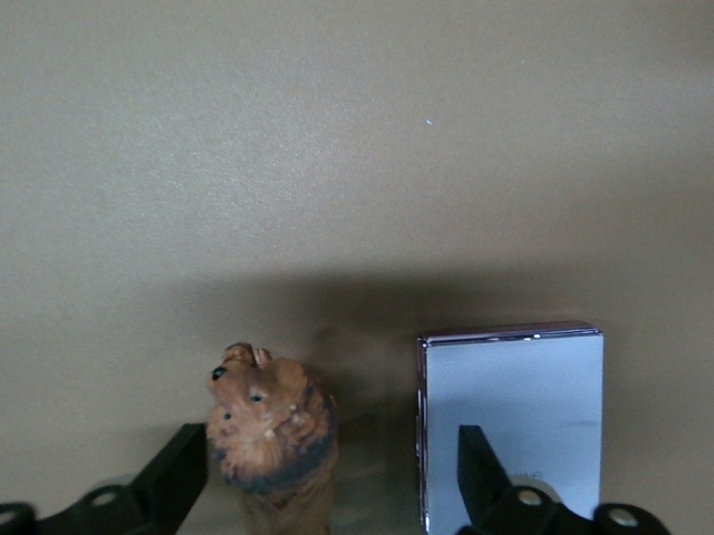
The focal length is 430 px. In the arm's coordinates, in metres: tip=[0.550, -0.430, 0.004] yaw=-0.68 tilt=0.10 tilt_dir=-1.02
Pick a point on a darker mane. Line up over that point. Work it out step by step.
Darker mane: pixel (275, 479)
Going straight down, the gripper lands at: (333, 435)
Offset right in the picture ≈ -0.016 m
Offset up in the picture ≈ 0.015 m (measured parallel to the ground, though from here the point appears below the landing spot)
Picture right, in the arm's axes = (cos(yaw), sin(yaw)) = (cos(-0.68), sin(-0.68)) = (0.778, -0.629)
Picture up, in the arm's axes = (-sin(yaw), cos(yaw)) = (0.629, 0.778)
Move = offset right × picture right + offset up × picture up = -0.016 × (0.778, -0.629) + 0.015 × (0.629, 0.778) = (-0.003, 0.022) m
Goal = tip + move = (0.550, -0.430) + (-0.003, 0.022) = (0.547, -0.408) m
Length of the move = √((-0.003)² + 0.022²) = 0.022 m
Lined up before moving (within 0.02 m)? 0.022 ≥ 0.02, so no
